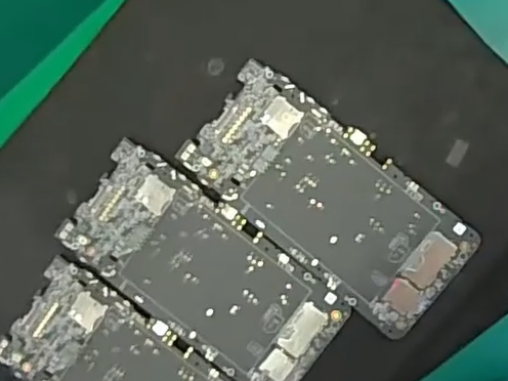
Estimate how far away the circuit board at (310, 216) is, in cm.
34.7
